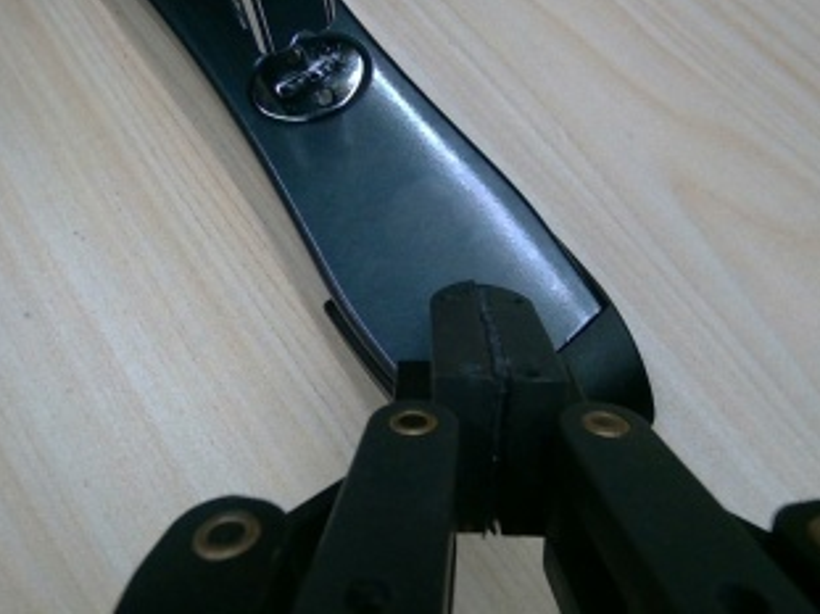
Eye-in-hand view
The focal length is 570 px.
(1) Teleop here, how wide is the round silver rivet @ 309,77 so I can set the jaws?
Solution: 2.8 cm
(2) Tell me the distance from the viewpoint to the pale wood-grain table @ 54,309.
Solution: 12.9 cm
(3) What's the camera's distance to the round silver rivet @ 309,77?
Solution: 13.3 cm
